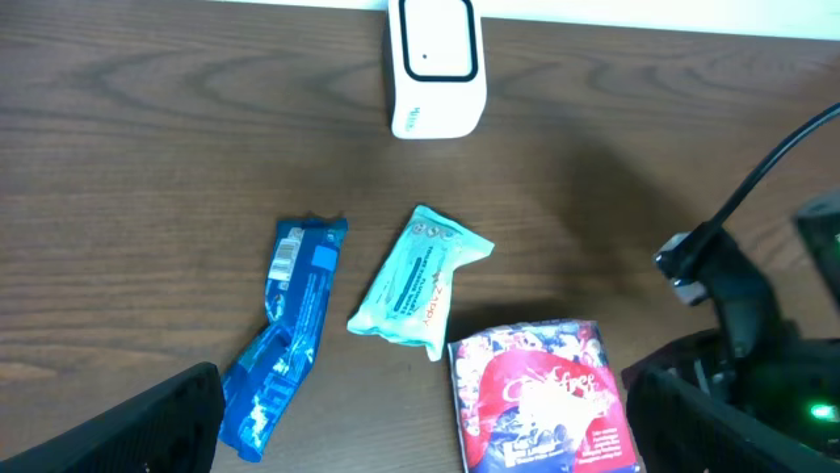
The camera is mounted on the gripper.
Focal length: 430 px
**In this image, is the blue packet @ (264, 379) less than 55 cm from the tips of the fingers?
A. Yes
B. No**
A. Yes

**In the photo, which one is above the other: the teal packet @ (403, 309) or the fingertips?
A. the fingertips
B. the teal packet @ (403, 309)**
B. the teal packet @ (403, 309)

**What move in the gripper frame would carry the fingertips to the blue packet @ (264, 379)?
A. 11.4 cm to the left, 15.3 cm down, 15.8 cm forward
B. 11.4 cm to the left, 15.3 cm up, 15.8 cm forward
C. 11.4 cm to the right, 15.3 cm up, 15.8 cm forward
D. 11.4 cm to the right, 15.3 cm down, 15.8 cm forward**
A. 11.4 cm to the left, 15.3 cm down, 15.8 cm forward

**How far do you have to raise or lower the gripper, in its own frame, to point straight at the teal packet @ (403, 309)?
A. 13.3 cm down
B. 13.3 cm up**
A. 13.3 cm down

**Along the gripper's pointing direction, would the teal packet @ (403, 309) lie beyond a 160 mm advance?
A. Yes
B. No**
A. Yes

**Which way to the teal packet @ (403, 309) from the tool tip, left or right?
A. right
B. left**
B. left

